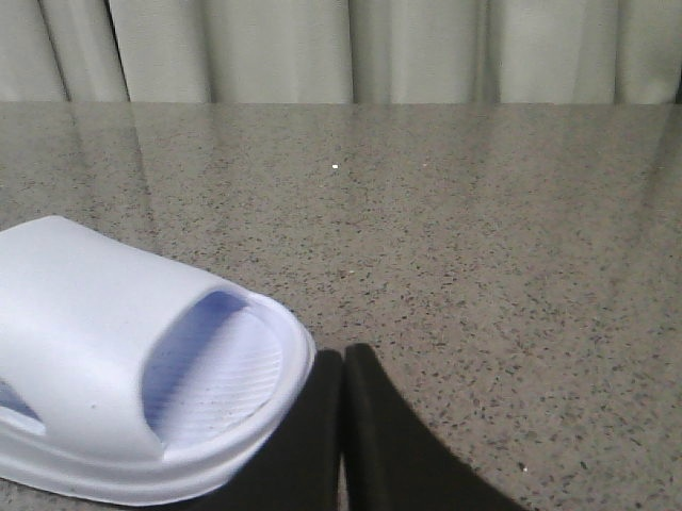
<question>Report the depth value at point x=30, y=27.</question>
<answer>590 millimeters</answer>
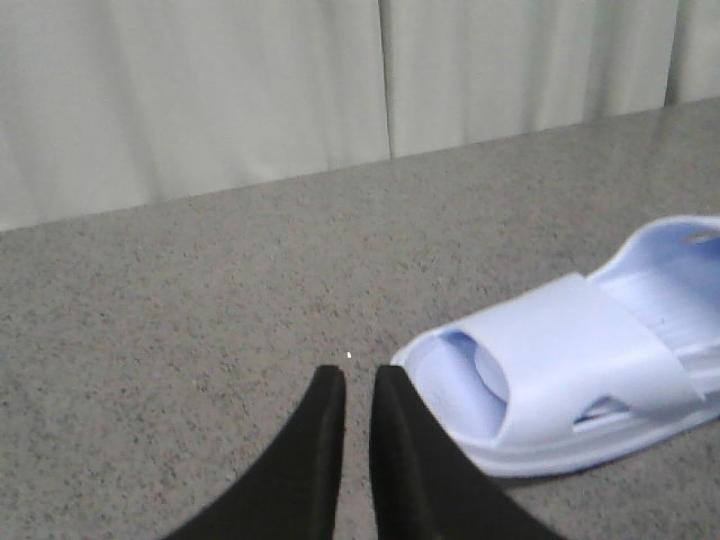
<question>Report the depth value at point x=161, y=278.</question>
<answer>430 millimeters</answer>
